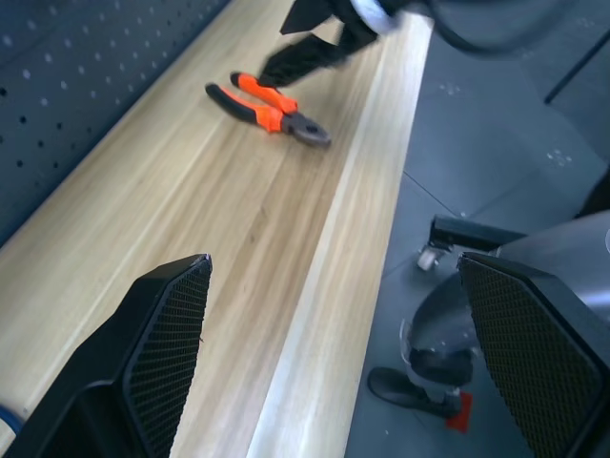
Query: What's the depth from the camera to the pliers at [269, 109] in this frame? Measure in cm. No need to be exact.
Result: It's about 37 cm away.
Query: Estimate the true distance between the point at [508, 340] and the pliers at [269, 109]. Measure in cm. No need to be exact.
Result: Estimated: 33 cm.
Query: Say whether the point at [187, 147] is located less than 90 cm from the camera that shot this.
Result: Yes
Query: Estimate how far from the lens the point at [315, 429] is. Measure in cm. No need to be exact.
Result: 22 cm.
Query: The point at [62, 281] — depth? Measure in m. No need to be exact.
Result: Maybe 0.26 m.
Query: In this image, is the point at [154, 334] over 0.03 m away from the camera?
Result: Yes
